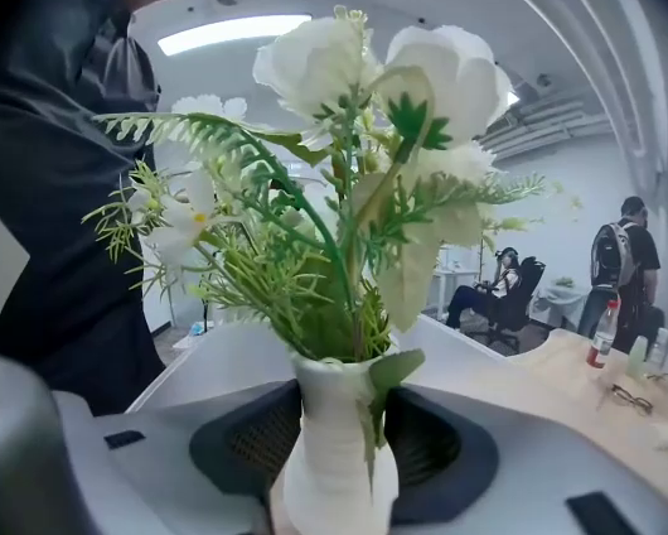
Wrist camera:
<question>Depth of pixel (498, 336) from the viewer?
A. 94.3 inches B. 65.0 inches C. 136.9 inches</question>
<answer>B.</answer>
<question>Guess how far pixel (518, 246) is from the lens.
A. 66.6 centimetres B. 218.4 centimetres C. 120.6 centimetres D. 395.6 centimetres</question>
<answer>B.</answer>
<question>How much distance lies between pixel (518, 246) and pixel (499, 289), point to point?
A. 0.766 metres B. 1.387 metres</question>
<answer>B.</answer>
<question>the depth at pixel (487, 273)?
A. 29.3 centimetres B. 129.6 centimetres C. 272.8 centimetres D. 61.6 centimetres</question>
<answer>C.</answer>
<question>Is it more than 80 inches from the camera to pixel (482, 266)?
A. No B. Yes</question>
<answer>B.</answer>
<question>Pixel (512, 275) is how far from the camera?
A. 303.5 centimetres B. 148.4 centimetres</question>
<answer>B.</answer>
